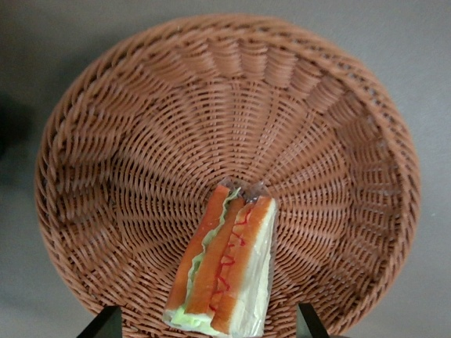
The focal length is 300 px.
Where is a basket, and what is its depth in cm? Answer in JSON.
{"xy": [156, 133], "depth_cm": 24.3}
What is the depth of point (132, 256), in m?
0.278
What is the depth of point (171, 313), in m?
0.180
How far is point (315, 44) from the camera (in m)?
0.192
